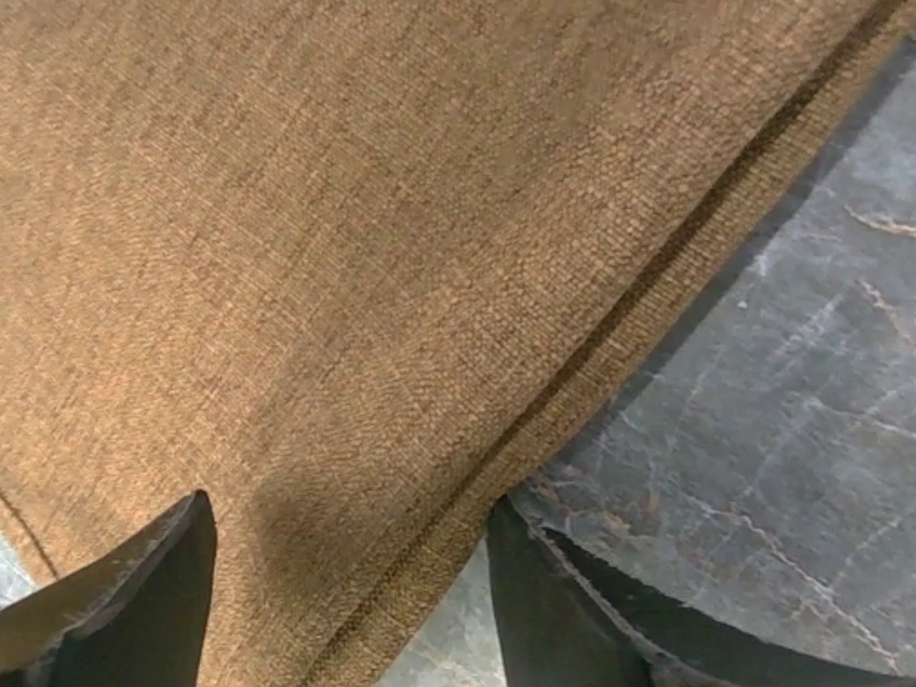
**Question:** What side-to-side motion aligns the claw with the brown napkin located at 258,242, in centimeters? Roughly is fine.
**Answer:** left: 2 cm

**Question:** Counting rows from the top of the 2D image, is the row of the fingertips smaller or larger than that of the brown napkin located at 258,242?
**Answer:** larger

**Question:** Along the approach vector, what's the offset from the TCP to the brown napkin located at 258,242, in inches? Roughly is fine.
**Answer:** 2 in

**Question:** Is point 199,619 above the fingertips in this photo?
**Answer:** no

